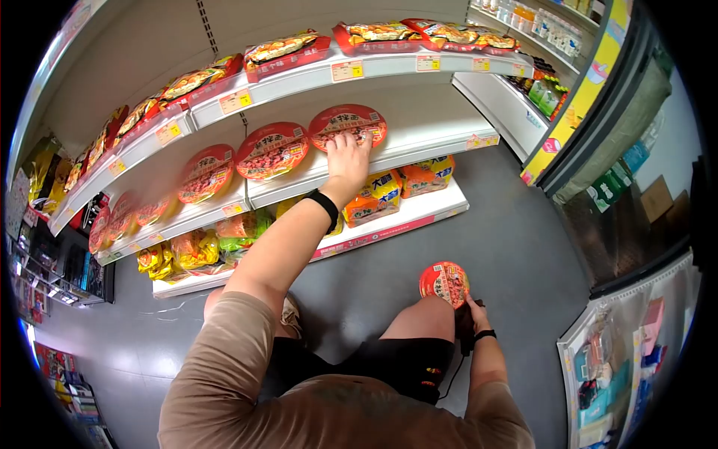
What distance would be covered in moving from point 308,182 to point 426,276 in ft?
1.783

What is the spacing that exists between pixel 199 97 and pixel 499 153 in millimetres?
1518

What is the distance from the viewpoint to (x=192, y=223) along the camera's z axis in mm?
495

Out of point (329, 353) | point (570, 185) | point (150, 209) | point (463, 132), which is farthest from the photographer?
point (570, 185)

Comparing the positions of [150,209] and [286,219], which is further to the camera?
[150,209]

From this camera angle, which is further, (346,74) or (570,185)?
(570,185)

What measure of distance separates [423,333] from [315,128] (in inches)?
22.97

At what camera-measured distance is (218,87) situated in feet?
0.882

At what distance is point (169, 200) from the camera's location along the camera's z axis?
45.4cm

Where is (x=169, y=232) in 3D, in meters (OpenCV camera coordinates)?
(-0.522, 0.053, 0.483)

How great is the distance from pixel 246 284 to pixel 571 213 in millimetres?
1812

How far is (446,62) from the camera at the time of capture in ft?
1.135

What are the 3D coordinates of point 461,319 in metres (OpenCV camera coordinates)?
(0.362, 0.367, 0.678)

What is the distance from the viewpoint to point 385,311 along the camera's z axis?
0.829 meters

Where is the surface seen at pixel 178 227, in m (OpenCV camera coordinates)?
(-0.484, 0.036, 0.486)

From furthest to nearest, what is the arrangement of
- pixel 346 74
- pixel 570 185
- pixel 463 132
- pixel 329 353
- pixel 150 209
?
1. pixel 570 185
2. pixel 329 353
3. pixel 463 132
4. pixel 150 209
5. pixel 346 74

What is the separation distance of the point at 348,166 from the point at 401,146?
21.2cm

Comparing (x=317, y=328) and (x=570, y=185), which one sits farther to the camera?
(x=570, y=185)

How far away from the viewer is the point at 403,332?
0.535 meters

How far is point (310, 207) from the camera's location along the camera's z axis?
36.4 cm

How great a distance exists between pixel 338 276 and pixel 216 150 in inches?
25.37

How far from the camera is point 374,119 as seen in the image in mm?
543

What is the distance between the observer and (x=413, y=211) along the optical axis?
0.903m
